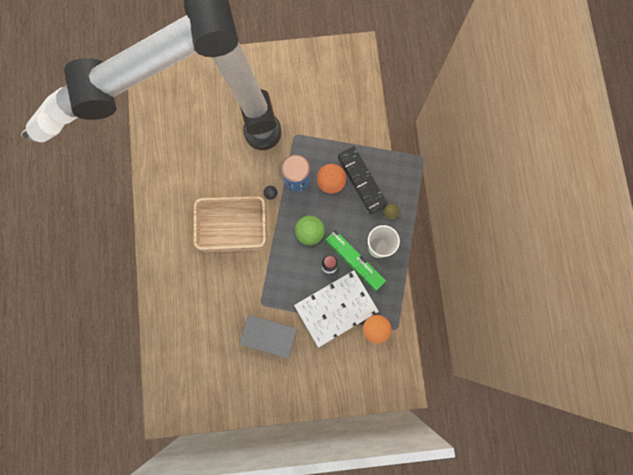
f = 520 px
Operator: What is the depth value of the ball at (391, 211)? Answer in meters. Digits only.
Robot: 1.43
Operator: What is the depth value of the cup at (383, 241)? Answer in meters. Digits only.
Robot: 1.45
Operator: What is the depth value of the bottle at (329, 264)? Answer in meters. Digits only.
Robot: 1.34
